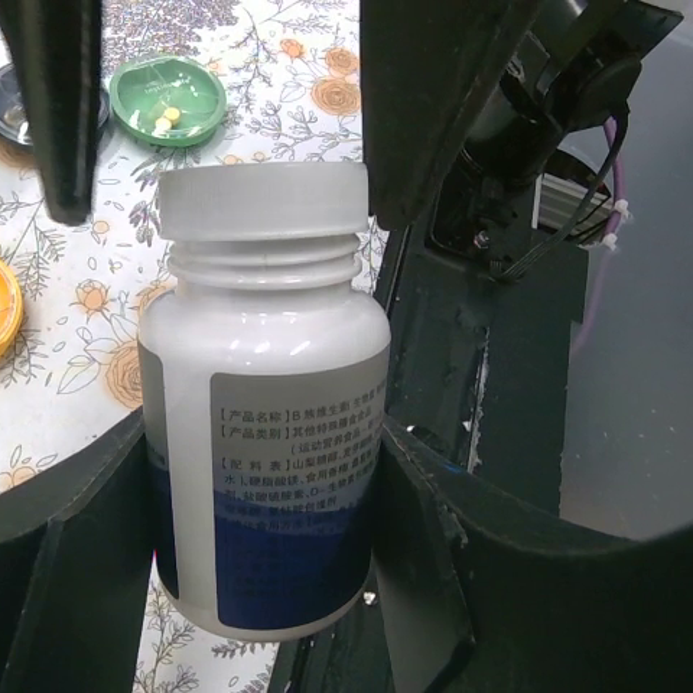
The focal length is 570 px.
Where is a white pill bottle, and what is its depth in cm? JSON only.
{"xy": [263, 352], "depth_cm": 9.3}
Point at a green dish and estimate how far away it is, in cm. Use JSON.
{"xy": [147, 85], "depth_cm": 37.3}
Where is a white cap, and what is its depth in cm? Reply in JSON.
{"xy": [250, 201], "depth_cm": 9.0}
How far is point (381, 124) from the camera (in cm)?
11.1
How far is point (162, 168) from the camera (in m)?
0.361
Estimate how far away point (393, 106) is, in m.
0.108
